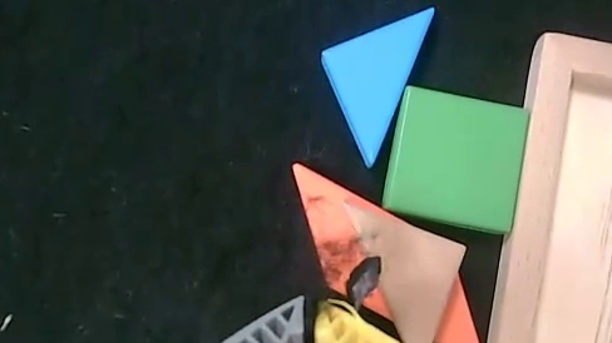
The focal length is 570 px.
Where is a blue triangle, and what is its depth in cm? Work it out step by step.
Location: (369, 66)
Endpoints: (322, 57), (403, 88)
Span in pixels = √((403 − 322)² + (88 − 57)²) = 87 px
Real span ≈ 2.4 cm
Distance from the camera = focal length × real span / span in pixels = 570 × 2.4 / 87 = 15.7 cm
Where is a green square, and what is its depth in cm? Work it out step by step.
Location: (458, 147)
Endpoints: (393, 147), (519, 173)
Span in pixels = √((519 − 393)² + (173 − 147)²) = 129 px
Real span ≈ 3.5 cm
Distance from the camera = focal length × real span / span in pixels = 570 × 3.5 / 129 = 15.5 cm
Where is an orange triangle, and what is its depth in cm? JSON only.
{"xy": [335, 235], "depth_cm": 14.9}
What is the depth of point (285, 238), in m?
0.155
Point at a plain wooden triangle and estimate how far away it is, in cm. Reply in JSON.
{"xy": [422, 261], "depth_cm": 14.4}
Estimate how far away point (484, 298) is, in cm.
15.7
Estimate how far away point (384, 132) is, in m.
0.156
